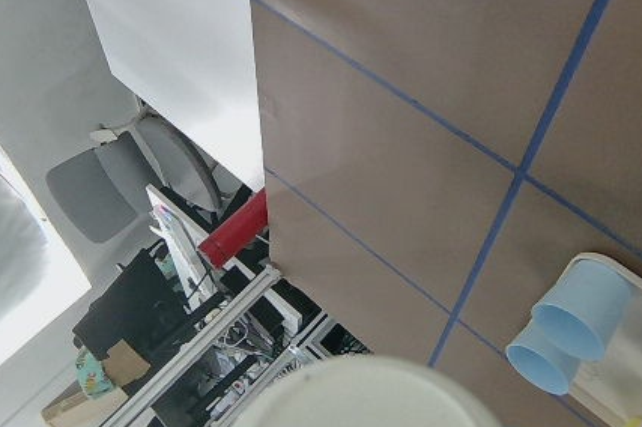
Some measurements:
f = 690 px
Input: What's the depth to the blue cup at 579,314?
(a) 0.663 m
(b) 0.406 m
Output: (a)
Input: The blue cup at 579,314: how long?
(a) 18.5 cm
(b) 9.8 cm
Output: (b)
